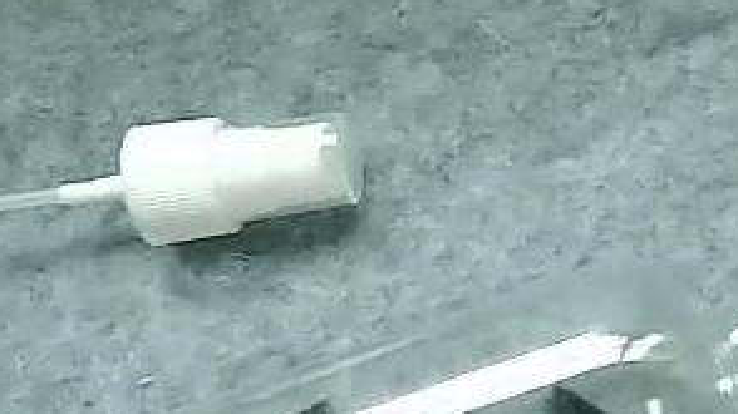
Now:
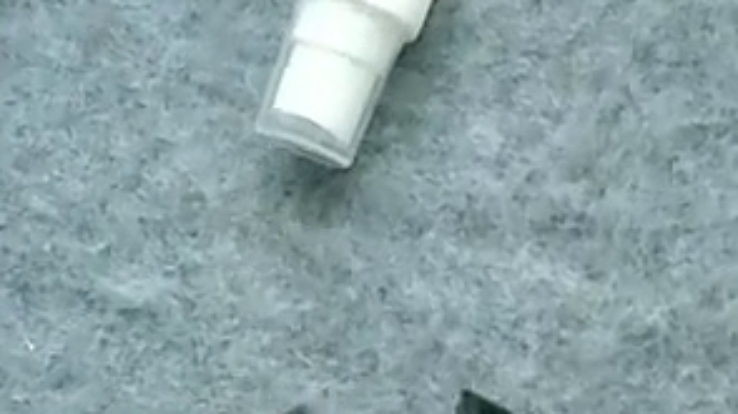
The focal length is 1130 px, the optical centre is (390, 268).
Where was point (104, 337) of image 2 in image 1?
out of view
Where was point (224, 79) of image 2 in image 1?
out of view
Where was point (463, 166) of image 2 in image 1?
out of view
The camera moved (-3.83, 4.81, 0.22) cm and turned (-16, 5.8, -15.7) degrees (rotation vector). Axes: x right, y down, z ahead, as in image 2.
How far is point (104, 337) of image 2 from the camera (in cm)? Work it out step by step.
Match in image 1: out of view, so can't triangulate
Estimated depth: about 19.6 cm
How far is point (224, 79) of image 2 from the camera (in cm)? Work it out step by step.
Match in image 1: out of view, so can't triangulate
Estimated depth: about 19.9 cm
